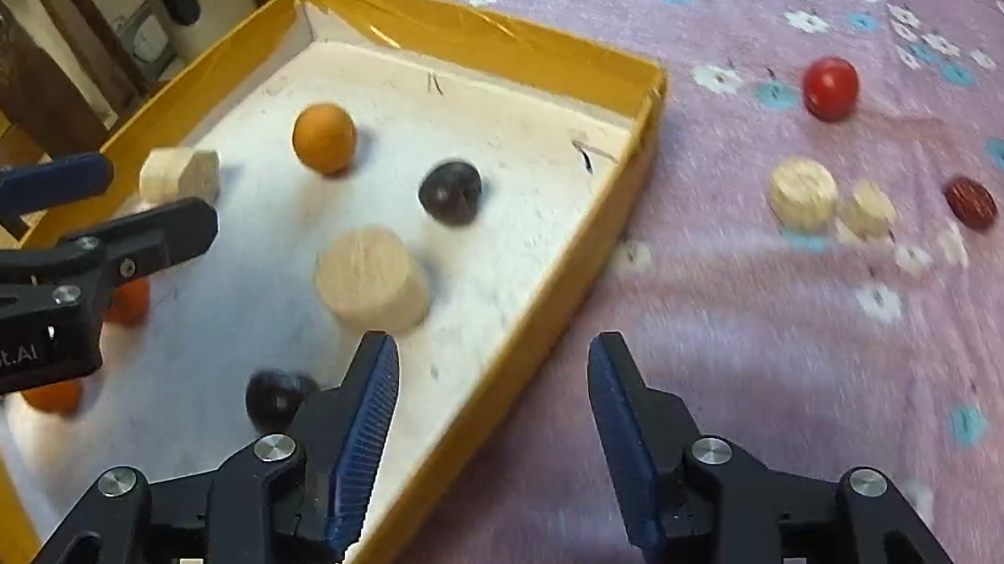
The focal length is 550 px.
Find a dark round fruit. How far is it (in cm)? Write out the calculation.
Location: (449, 194)
Edge pixels: (450, 160), (450, 225)
Size in the image = 225 - 160 = 65 px
Real size ~ 2.6 cm
Depth = focal length * real size / size in the image = 550 * 2.6 / 65 = 22.0 cm
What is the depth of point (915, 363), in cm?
14.8
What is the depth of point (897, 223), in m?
0.18
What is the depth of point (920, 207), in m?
0.18
